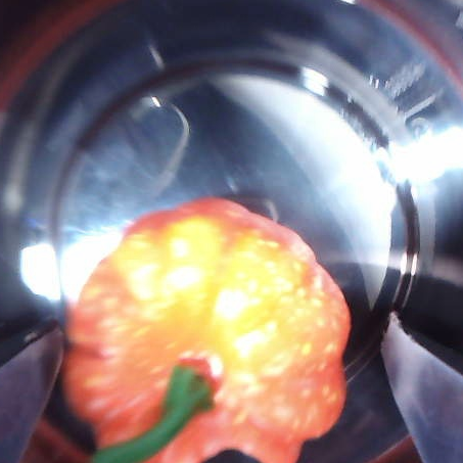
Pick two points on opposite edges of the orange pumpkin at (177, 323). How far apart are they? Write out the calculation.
Physical size ≈ 6.1 cm
Opposite edges: (102, 259), (313, 437)
Size in the image = √((313 - 102)² + (437 - 259)²) = 276 px
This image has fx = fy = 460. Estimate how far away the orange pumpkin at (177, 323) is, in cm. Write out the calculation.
Distance = focal length · physical size / size in the image = 460 · 6.1 / 276 = 10.2 cm
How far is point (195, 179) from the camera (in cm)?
14.0
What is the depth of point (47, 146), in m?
0.134
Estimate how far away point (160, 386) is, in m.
0.099
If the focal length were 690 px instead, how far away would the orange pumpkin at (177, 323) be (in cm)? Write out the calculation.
Distance = focal length · physical size / size in the image = 690 · 6.1 / 276 = 15.2 cm
